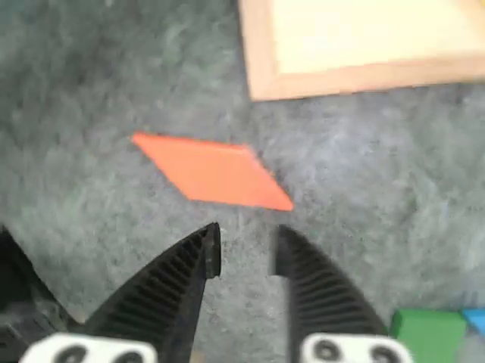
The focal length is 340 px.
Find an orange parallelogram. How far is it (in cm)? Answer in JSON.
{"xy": [213, 171], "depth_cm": 15.2}
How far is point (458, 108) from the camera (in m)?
0.150
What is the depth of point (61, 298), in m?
0.182
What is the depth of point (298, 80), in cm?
13.7
